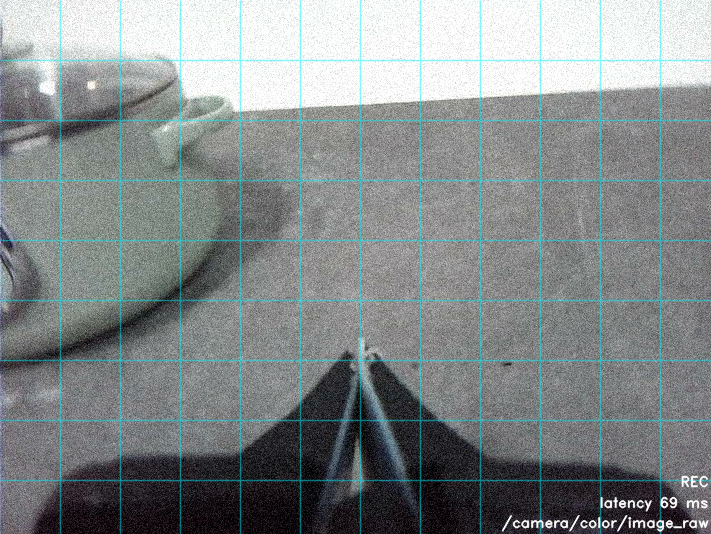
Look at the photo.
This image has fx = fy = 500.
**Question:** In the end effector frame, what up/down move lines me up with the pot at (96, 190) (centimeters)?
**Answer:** 0.9 up

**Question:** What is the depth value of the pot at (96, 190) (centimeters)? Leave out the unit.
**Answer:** 28.2

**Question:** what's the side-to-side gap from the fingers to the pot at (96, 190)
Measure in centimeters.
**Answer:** 15.0 to the left

